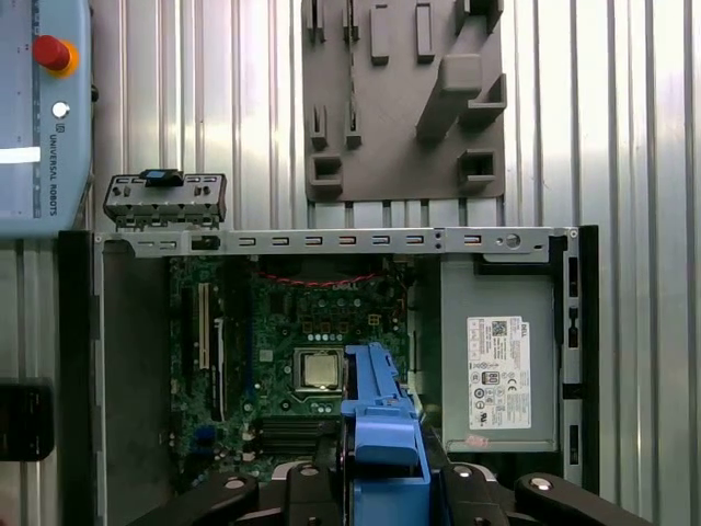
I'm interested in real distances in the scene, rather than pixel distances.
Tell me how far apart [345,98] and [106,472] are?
1.271ft

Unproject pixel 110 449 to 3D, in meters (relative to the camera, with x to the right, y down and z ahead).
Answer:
(-0.170, 0.128, 0.303)

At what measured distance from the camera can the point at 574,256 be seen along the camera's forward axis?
286 millimetres

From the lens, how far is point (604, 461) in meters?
0.452

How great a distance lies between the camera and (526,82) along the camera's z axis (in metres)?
0.452

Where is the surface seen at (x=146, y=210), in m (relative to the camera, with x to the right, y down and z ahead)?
(-0.157, -0.044, 0.330)

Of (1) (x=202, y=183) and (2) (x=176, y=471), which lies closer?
(1) (x=202, y=183)

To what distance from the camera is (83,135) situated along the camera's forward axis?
42.0cm

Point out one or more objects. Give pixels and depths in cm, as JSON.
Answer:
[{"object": "motherboard", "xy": [297, 351], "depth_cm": 43.7}, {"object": "teach pendant", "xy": [45, 109], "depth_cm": 42.1}]

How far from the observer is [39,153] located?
425mm

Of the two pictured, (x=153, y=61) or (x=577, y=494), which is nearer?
(x=577, y=494)

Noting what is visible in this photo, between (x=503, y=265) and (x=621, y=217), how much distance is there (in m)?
0.253

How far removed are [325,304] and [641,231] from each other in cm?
33.9

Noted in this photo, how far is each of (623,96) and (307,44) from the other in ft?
1.105

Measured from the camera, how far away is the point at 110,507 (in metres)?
0.301

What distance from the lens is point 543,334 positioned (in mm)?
295

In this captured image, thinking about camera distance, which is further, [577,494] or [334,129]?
[334,129]

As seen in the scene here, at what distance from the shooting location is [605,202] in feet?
1.480
